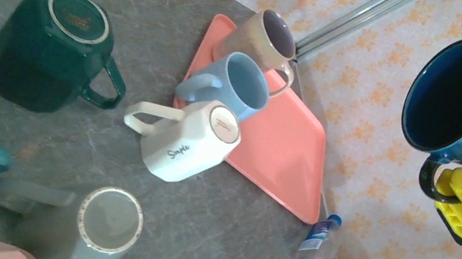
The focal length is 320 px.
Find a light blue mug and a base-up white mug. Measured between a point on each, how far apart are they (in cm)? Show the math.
Light blue mug: at (225, 74), depth ≈ 43.0 cm
Base-up white mug: at (194, 138), depth ≈ 35.1 cm
Difference in the image plane ≈ 9.4 cm
Depth difference = 43.0 − 35.1 = 7.9 cm
Distance = √(difference in the image plane² + depth difference²) = √(9.4² + 7.9²) = 12.3 cm
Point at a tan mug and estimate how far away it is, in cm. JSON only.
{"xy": [265, 38], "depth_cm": 48.4}
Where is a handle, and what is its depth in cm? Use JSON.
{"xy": [166, 113], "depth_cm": 35.9}
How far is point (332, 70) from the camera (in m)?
0.828
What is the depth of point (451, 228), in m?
0.277
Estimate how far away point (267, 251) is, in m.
0.536
